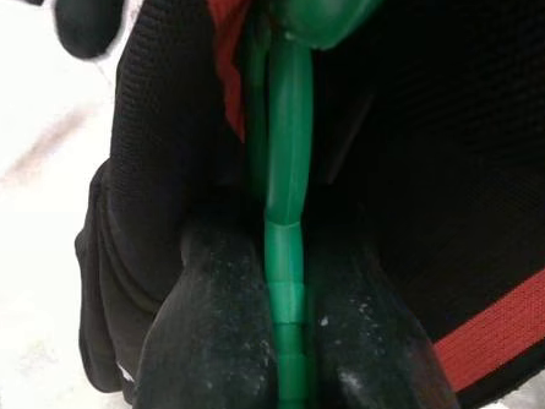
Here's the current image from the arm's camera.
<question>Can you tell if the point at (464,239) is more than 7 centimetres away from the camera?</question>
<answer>Yes.</answer>
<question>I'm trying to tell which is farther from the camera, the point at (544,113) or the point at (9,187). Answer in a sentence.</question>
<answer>The point at (9,187) is farther.</answer>
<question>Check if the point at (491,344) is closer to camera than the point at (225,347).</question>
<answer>No.</answer>
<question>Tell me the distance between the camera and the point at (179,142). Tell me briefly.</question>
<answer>Looks like 7.6 centimetres.</answer>
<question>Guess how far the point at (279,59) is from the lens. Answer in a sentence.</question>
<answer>It's roughly 6.4 centimetres from the lens.</answer>
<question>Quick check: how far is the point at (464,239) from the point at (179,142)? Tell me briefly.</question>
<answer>Somewhere around 5.2 centimetres.</answer>
